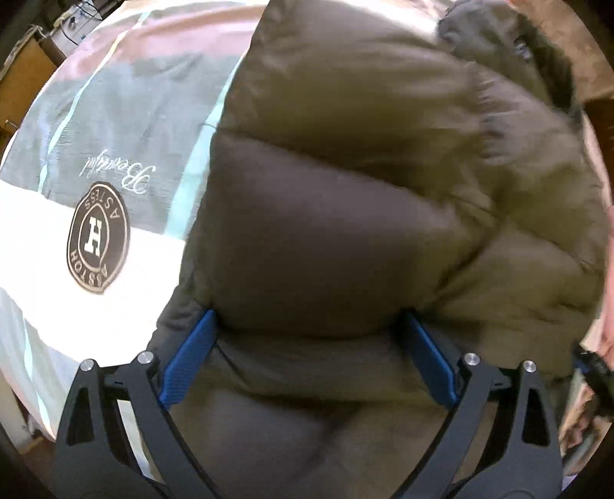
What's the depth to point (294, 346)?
10.3 centimetres

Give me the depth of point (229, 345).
10.5 centimetres

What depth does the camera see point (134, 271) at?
15.1 centimetres

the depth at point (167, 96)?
16.7 centimetres

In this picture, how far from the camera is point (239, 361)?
10.2 centimetres

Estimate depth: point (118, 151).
15.6 centimetres

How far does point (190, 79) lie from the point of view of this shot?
17.0 centimetres

